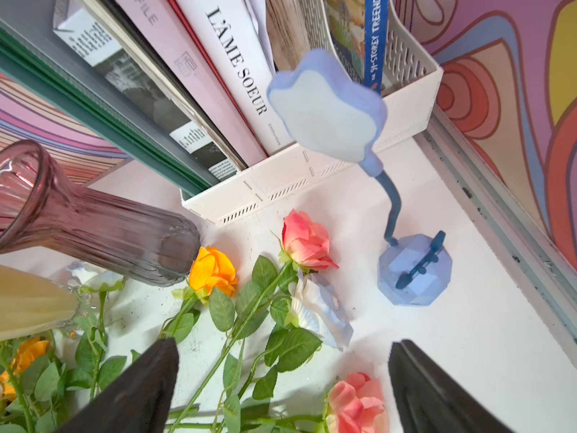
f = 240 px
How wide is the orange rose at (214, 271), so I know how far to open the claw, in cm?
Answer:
approximately 5.8 cm
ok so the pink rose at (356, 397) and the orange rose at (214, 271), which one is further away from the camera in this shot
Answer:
the orange rose
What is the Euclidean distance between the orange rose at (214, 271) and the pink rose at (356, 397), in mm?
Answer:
approximately 204 mm
